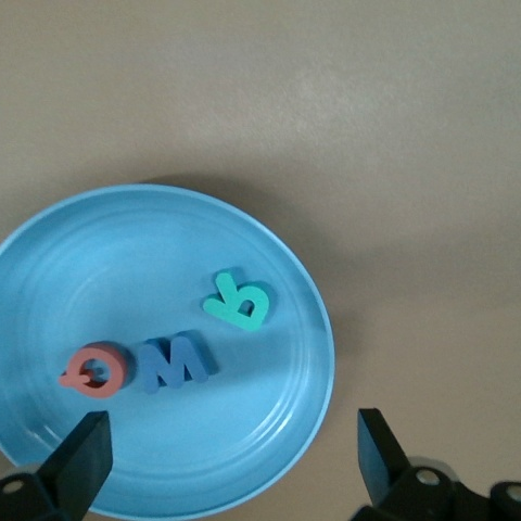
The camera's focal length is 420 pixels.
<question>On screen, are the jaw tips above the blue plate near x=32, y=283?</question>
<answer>no</answer>
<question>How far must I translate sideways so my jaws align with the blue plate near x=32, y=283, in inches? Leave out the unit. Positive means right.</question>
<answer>-4.5</answer>
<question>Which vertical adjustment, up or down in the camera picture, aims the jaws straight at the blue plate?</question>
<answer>up</answer>
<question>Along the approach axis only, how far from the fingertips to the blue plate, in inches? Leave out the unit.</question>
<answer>2.8</answer>
